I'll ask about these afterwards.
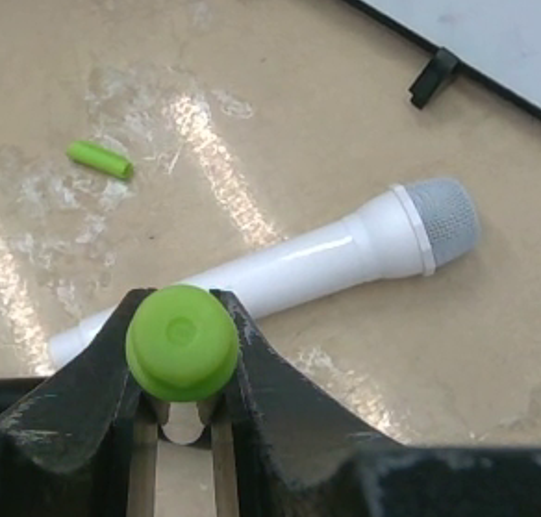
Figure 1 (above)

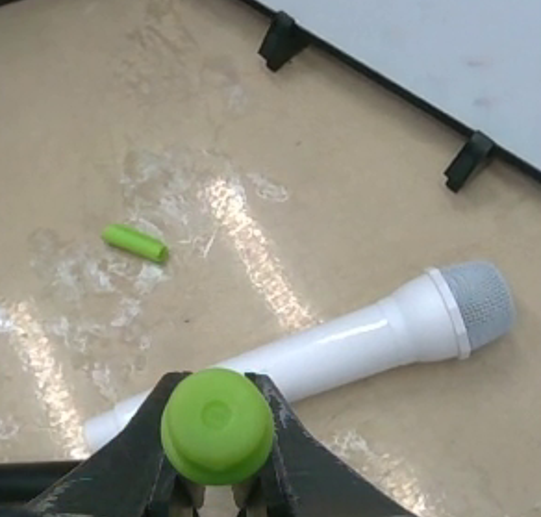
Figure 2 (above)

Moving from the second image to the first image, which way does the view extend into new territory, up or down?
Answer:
down
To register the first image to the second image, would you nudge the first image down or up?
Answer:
down
